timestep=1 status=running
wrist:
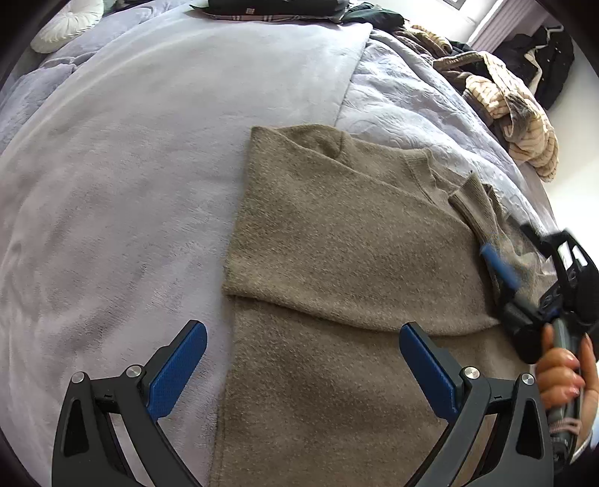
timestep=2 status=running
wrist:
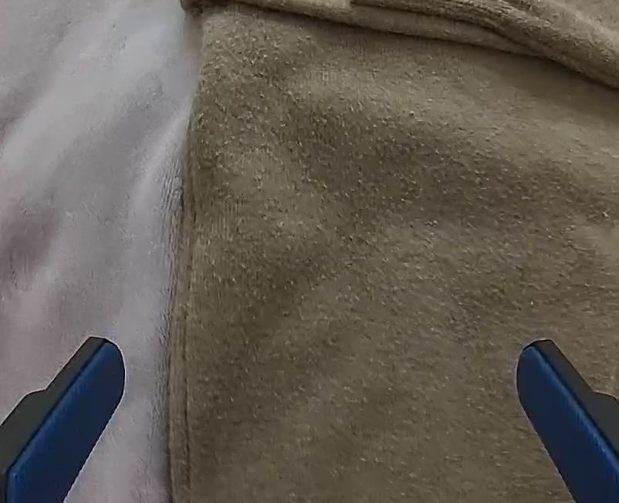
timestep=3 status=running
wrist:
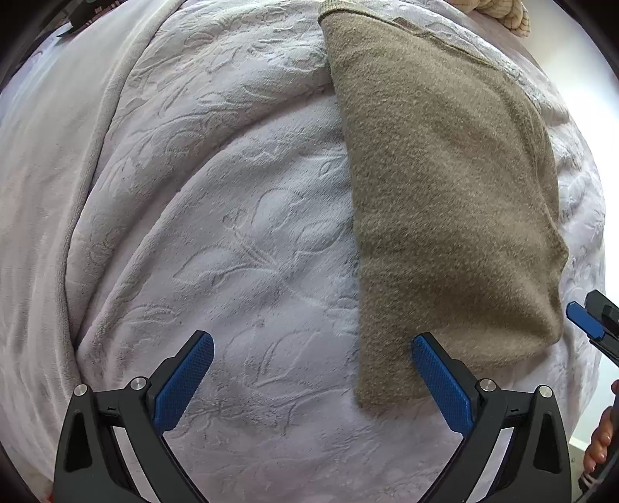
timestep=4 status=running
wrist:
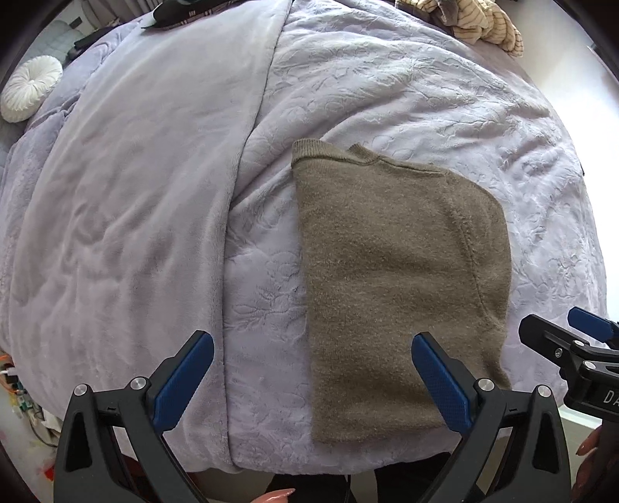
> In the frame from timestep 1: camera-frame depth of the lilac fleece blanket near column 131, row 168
14.6 centimeters
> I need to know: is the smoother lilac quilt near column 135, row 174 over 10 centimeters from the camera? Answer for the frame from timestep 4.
yes
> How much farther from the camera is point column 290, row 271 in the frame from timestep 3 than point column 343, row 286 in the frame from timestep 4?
5.3 centimeters
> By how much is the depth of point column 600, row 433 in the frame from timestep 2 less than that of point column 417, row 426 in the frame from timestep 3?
15.4 centimeters
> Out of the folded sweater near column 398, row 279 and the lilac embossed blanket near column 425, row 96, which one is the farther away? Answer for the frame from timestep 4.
the lilac embossed blanket
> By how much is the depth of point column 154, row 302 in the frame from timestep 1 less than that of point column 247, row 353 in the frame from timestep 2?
6.2 centimeters
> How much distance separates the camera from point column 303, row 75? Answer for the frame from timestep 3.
22.6 centimeters
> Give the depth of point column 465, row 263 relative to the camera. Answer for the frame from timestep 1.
20.3 centimeters
